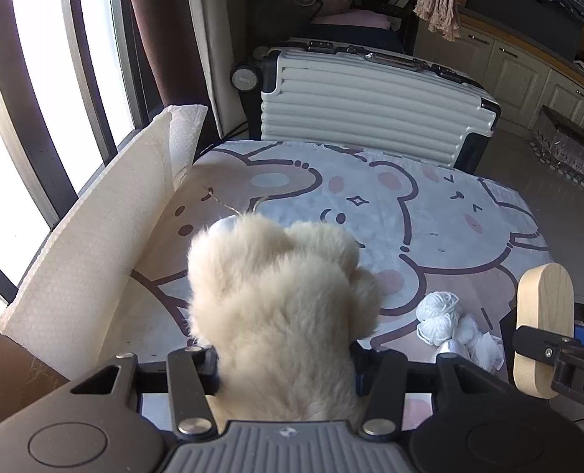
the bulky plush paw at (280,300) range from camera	10.4 cm.
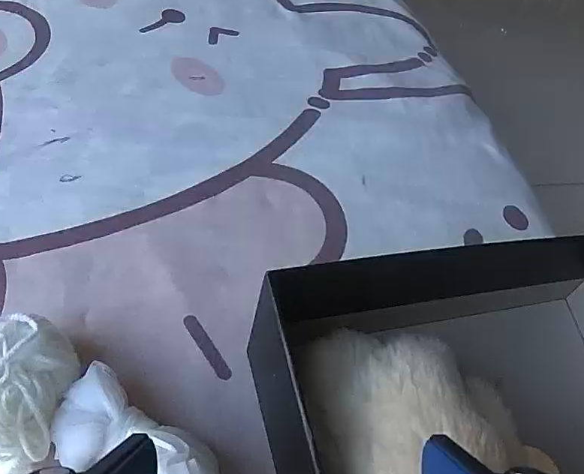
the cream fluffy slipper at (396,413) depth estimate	18.2 cm.
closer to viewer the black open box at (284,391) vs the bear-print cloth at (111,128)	The black open box.
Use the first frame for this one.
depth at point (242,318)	10.3 cm.
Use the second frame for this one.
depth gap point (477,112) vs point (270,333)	20.5 cm.
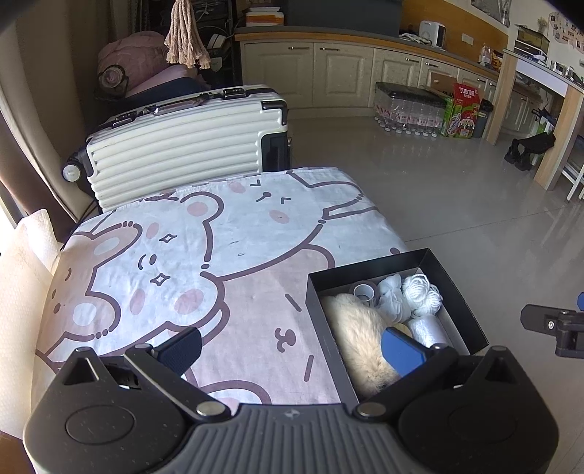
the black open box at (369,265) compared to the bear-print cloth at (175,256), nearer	The black open box.
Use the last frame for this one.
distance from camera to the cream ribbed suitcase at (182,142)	51.6 cm.
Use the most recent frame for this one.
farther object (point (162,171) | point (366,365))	Point (162,171).
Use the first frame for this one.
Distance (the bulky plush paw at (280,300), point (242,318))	1.4 cm.
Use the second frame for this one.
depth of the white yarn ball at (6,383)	18.9 cm.
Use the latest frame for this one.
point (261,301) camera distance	40.1 cm.
